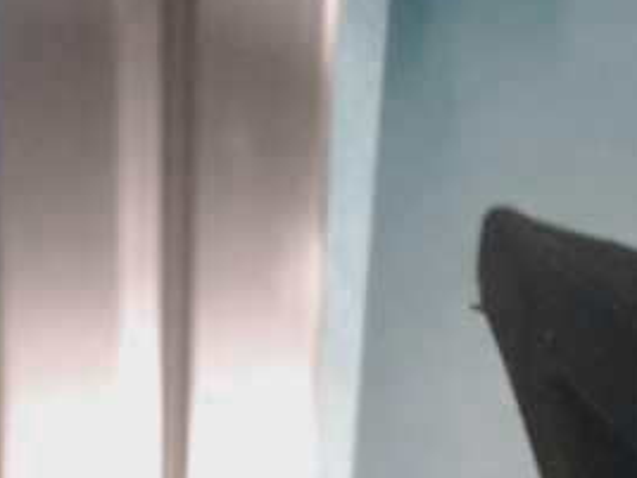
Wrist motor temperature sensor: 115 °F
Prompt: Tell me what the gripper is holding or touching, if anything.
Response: Nothing that can be seen

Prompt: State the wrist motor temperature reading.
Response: The wrist motor temperature reads 115 °F.

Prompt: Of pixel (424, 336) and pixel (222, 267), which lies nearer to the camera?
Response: Pretty sure it's pixel (222, 267).

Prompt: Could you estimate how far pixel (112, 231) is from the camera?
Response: The depth is 0.138 m.

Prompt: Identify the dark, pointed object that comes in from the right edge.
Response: Probably a gripper finger

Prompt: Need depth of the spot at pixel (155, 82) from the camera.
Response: 0.135 m, roughly.

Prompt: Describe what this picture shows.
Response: A dark, pointed gripper finger is in front of a plain blue-grey surface, with blurry, shiny vertical metallic-looking panels on the left.

